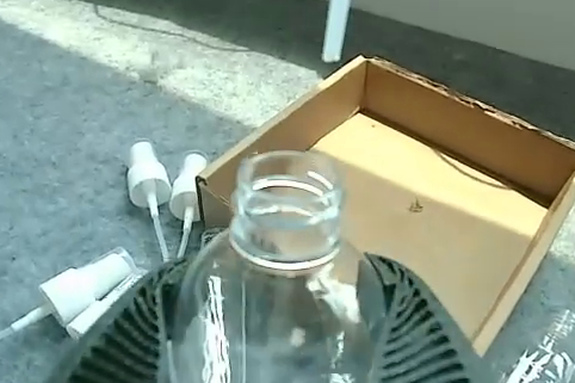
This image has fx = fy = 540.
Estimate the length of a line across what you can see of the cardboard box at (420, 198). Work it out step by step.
Actual span ≈ 15.5 cm
Edges: (263, 126), (543, 256)
Span in the image = √((543 − 263)² + (256 − 126)²) = 309 px
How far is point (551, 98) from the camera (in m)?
0.399
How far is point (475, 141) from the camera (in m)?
0.335
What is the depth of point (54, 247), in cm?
28.7
